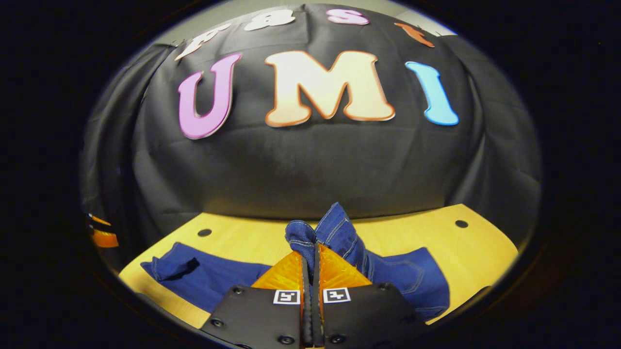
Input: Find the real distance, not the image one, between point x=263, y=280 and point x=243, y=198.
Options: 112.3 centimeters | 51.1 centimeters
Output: 51.1 centimeters
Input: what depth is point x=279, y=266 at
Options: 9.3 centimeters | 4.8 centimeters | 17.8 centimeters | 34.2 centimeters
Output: 9.3 centimeters
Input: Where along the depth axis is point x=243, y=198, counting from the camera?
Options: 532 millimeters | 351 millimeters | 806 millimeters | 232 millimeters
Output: 532 millimeters
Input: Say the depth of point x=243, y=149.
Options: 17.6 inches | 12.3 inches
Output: 17.6 inches
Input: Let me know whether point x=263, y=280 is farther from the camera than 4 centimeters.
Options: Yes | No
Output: Yes
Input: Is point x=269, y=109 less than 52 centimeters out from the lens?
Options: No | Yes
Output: Yes
